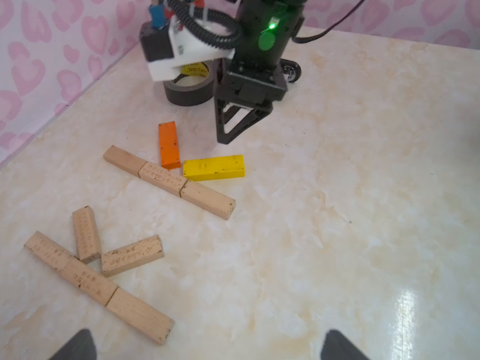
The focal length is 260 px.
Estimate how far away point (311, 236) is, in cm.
32.8
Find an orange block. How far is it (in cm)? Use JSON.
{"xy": [167, 128], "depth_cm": 44.1}
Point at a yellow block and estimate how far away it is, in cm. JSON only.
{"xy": [217, 167], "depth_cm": 38.3}
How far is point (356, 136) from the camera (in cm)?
40.5
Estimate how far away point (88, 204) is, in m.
0.39
